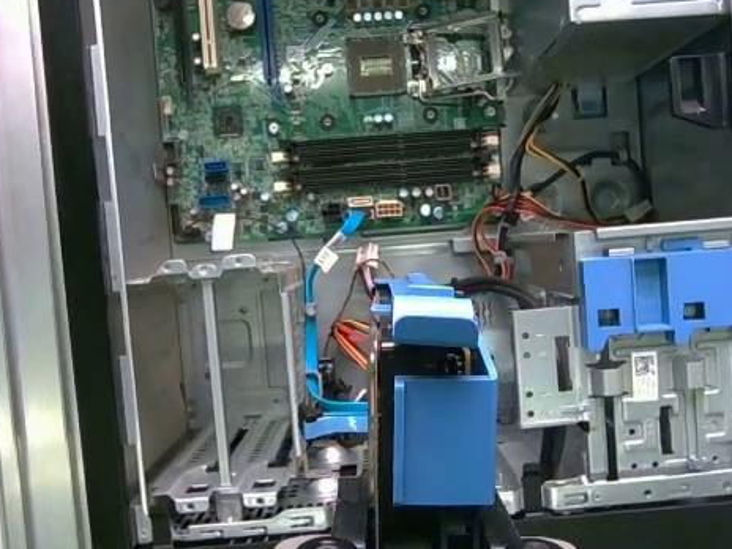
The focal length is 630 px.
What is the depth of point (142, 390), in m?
0.38
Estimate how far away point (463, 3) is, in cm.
44.7
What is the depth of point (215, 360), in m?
0.32
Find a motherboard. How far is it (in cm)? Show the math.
Pixel: (327, 30)
Edges: (157, 72), (502, 49)
Size in the image = sqrt((502 - 157)^2 + (72 - 49)^2) = 346 px
Physical size: about 24.6 cm
Distance = focal length * physical size / size in the image = 630 * 24.6 / 346 = 44.8 cm
